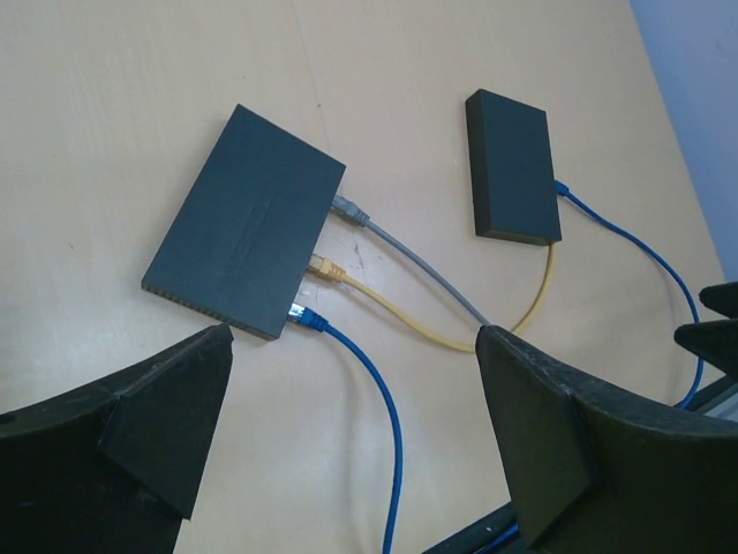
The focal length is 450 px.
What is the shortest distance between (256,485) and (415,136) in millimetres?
343

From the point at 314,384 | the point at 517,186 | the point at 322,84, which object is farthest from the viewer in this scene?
the point at 517,186

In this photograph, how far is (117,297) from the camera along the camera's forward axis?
30.3 centimetres

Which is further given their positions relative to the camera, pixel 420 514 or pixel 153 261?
pixel 420 514

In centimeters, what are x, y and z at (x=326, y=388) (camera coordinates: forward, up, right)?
(35.8, -8.3, -3.6)

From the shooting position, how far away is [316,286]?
371mm

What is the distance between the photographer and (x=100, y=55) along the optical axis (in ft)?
1.082

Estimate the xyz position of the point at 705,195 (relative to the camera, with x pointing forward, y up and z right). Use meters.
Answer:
(0.686, 0.136, 0.512)

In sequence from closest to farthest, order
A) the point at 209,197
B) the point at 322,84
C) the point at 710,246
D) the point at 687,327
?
the point at 687,327 → the point at 209,197 → the point at 322,84 → the point at 710,246

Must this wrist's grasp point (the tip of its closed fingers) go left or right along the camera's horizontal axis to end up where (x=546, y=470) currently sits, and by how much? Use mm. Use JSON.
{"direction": "right", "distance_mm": 43}

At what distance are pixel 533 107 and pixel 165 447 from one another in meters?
0.518

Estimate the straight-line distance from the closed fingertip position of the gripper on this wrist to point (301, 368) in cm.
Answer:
21.4

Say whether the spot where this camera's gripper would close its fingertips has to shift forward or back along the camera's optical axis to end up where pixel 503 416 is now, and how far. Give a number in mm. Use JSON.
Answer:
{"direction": "back", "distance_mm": 24}

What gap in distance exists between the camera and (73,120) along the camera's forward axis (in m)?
0.313

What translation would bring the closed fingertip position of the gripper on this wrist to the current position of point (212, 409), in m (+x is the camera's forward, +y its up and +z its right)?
(-0.016, -0.021, -0.041)

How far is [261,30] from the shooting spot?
395 millimetres

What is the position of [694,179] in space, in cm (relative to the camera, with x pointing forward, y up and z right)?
(69.2, 16.2, 50.0)

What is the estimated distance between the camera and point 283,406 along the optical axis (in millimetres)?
339

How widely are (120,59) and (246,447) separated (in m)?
0.302

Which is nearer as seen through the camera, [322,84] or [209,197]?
[209,197]

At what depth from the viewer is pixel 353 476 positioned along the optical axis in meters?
0.352

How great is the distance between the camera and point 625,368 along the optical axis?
20.65 inches

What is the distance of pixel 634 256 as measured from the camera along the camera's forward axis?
578 millimetres

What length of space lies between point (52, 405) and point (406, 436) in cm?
32.7

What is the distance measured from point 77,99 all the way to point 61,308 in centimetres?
15.0

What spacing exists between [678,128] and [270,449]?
75.8 cm

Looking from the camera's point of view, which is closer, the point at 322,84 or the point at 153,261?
the point at 153,261
